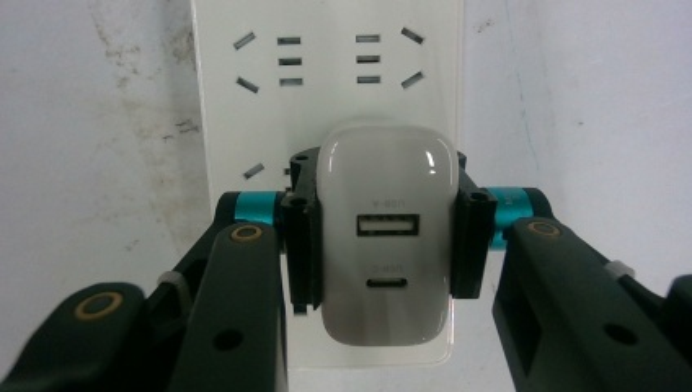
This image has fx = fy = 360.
The 3D distance between the spot at (614,151) and the spot at (82,72) comes to 8.7 inches.
When the spot at (209,157) and the spot at (474,293) are compared by distance to the camera, the closer is the spot at (474,293).
Of the spot at (614,151) and the white charger seen at (385,245), the camera is farther from the spot at (614,151).
The spot at (599,245) is at a depth of 6.1 inches.
The distance from the camera to the spot at (82,72) comes out to 5.6 inches.
Looking through the camera, the spot at (376,309) is about 3.8 inches away.
